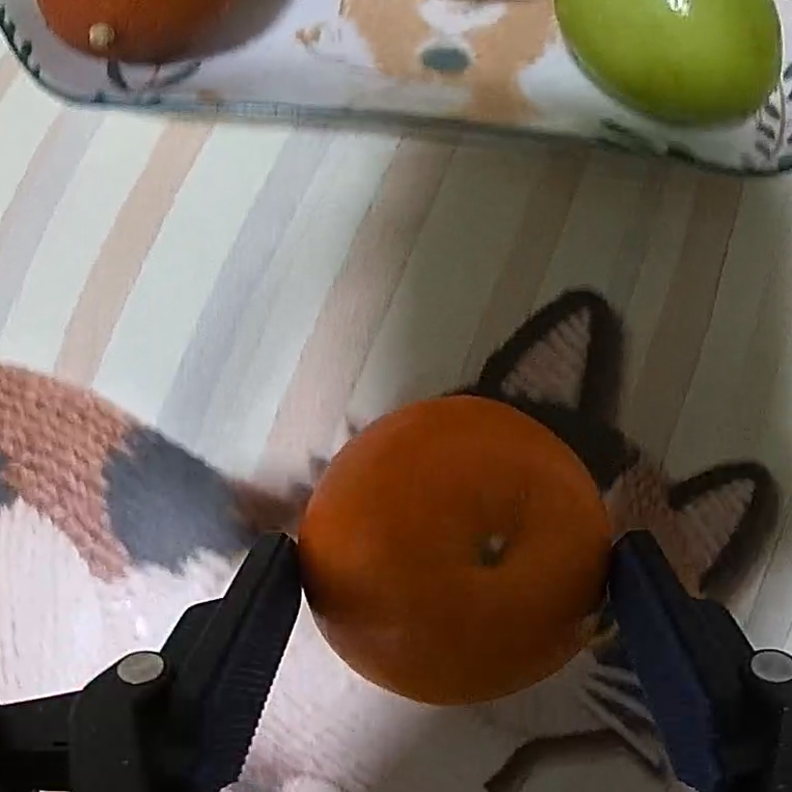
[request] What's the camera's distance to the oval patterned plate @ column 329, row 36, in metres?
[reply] 0.156
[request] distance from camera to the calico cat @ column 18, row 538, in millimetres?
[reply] 141
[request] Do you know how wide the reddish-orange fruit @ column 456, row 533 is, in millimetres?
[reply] 58
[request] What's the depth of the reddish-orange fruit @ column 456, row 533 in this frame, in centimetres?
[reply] 10.5
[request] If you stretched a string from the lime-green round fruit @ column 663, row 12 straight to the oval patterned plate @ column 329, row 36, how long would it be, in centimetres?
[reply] 9.0
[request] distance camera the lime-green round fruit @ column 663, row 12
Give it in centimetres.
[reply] 12.0
